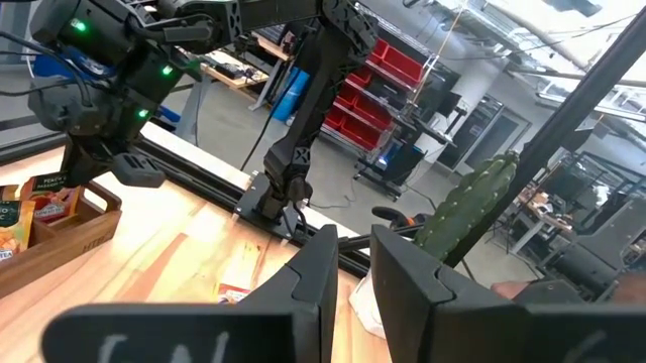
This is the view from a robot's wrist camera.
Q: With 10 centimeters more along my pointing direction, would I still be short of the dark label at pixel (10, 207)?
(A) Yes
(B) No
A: (A)
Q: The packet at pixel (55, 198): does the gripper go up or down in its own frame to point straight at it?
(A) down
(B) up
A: (A)
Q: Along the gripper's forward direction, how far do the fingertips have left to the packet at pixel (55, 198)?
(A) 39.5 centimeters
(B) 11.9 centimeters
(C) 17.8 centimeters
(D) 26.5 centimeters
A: (D)
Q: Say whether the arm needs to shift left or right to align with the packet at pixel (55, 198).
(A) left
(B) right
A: (A)
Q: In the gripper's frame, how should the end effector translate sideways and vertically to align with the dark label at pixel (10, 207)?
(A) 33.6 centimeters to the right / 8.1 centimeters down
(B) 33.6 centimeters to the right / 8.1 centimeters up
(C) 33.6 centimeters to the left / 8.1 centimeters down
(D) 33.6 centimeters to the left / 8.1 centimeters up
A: (C)
